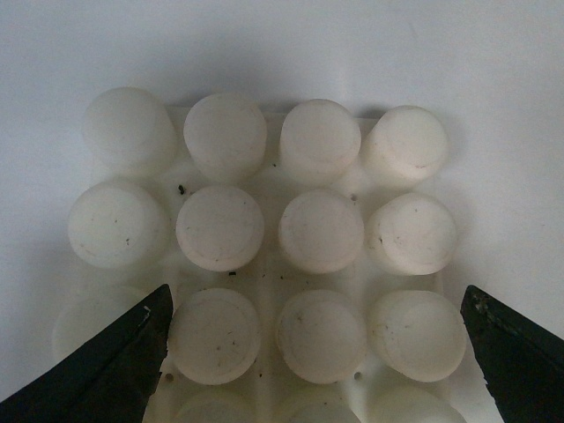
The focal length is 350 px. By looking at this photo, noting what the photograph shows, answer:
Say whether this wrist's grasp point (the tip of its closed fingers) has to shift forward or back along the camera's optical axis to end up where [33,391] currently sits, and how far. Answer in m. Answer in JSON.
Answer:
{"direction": "back", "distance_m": 0.038}

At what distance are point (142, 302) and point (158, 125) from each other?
2.09 inches

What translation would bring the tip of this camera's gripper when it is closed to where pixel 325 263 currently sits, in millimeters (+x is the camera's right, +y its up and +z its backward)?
(5, 8, -2)

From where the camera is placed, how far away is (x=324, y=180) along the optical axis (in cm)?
11.7

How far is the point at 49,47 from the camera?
143 millimetres

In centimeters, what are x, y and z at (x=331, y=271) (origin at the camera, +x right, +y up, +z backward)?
(1.6, -1.8, -11.5)

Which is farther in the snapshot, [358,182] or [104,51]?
[104,51]

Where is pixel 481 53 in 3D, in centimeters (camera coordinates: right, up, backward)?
(9.4, 7.6, -16.3)

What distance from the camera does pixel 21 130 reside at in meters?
0.133

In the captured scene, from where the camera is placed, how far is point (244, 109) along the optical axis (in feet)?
0.361

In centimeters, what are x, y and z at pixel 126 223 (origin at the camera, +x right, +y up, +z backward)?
(-4.5, -0.2, -10.0)

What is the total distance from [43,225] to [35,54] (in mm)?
73

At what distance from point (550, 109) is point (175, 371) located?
0.189 metres

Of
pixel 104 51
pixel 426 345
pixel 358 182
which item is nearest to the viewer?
pixel 426 345

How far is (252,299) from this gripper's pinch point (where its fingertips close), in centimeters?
2.1

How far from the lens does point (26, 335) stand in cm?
11.7

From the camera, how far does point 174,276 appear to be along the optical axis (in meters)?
0.111

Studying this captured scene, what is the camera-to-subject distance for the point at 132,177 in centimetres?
11.4

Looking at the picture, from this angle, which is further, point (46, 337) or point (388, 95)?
point (388, 95)

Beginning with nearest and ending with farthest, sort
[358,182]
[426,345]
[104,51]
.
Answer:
1. [426,345]
2. [358,182]
3. [104,51]

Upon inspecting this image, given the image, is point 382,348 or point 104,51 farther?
point 104,51

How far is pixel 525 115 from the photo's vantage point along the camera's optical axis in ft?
0.512

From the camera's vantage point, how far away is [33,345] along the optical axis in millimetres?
116

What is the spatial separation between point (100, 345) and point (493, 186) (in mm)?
150

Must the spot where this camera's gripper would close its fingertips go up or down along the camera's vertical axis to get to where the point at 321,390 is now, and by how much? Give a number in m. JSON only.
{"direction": "down", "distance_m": 0.030}

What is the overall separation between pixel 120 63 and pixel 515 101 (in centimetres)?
17.4

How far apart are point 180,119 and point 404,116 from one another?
0.076 m
